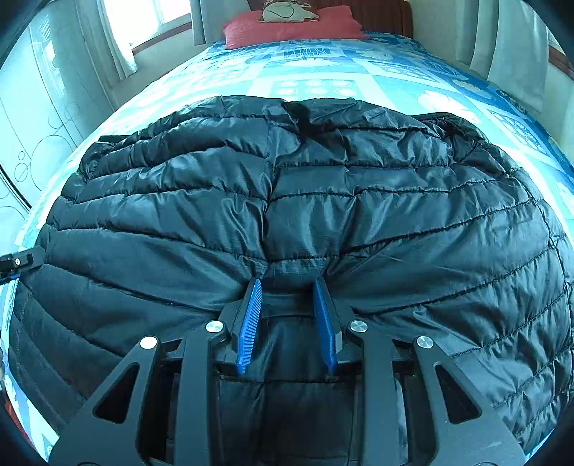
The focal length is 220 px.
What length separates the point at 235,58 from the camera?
64.2 cm

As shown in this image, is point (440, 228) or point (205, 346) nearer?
point (205, 346)

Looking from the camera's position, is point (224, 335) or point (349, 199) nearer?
point (224, 335)

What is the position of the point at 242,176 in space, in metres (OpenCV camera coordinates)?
(-0.027, -0.033, 0.129)

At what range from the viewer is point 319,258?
0.116 metres

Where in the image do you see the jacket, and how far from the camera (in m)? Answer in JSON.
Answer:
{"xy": [305, 200], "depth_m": 0.127}

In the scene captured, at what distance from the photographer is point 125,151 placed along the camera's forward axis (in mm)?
157

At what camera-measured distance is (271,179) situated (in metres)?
0.136

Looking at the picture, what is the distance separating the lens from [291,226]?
121mm

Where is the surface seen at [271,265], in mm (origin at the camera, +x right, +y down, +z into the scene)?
(-8, 18, 118)

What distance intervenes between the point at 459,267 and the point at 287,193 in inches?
4.64

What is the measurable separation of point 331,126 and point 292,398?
178 millimetres

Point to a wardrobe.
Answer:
(32, 107)

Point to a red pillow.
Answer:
(290, 25)

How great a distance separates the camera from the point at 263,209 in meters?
0.126

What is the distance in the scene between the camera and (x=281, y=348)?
0.098 meters

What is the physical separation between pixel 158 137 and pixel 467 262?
247mm

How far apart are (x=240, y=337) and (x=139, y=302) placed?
0.249 ft

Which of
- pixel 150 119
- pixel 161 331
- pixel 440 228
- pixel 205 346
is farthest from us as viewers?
pixel 150 119

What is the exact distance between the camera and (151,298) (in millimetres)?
104
